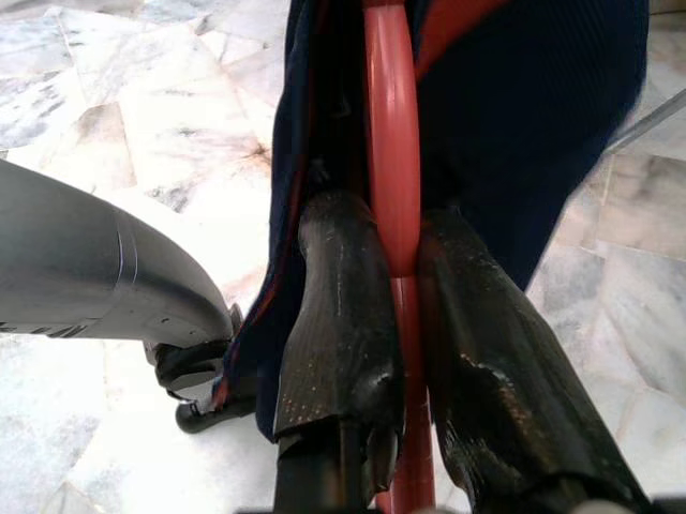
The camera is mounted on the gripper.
depth of the spot at 222,326
Use m.
0.401m.
Depth-wise, how much farther is the spot at 143,47 than the spot at 25,272? Use m.
1.045m.
How much extra distance from the camera does the spot at 221,311 have compared with the spot at 48,194? Use m.
0.159m.
In three-dimensional space, how far apart are the spot at 143,47 and the spot at 222,326? Use m.
1.197m.
Please identify which of the spot at 28,489 and the spot at 53,306 is nearest the camera.
The spot at 53,306.
Calculate the distance from the spot at 28,489 to the spot at 53,306. Use m.
0.627m.
